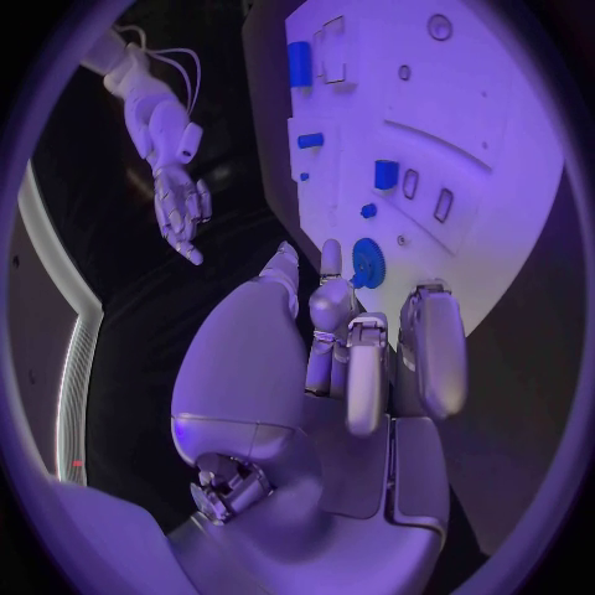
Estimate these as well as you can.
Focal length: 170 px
Question: How far back from the lens is the point at (357,258)? (in inches) Answer in a sentence.
Answer: It's 9.3 inches away.

Question: Give me the range from the camera to the point at (394,226). (in inches) Tell me briefly.
Answer: Estimated at 6.8 inches.

Question: Depth estimate for the point at (376,253), please. (in inches) Answer in a sentence.
Answer: It's roughly 8.1 inches from the lens.

